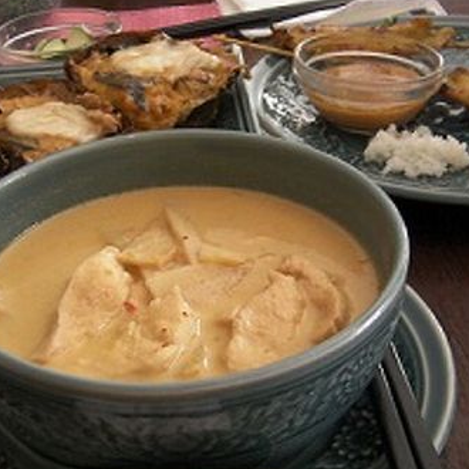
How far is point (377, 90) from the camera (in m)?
0.547
